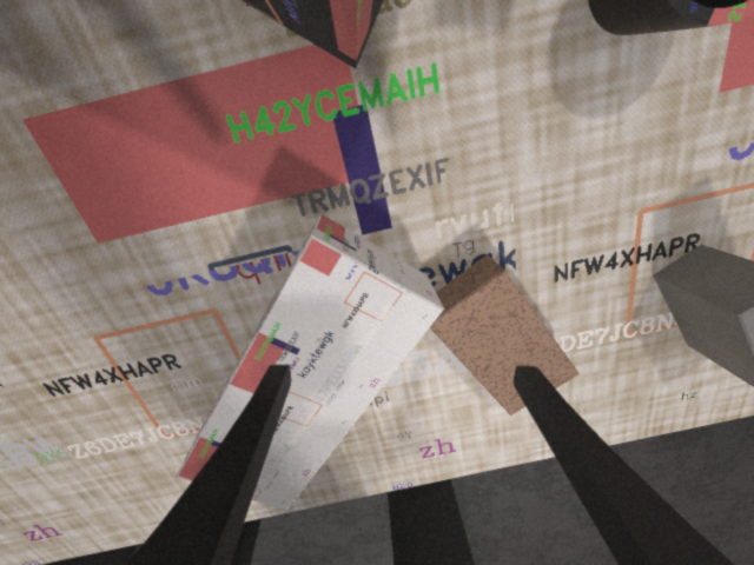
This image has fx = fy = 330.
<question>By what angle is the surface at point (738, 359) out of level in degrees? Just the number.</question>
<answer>90</answer>
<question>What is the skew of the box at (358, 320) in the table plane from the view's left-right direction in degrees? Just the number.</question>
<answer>58</answer>
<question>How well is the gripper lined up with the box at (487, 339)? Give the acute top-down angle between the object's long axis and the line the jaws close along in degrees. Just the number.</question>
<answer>49</answer>
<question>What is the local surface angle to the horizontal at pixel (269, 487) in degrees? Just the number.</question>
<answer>0</answer>
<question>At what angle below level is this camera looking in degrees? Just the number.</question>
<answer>66</answer>
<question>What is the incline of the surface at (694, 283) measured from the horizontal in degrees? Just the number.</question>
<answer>90</answer>
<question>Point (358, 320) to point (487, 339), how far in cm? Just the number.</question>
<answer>7</answer>
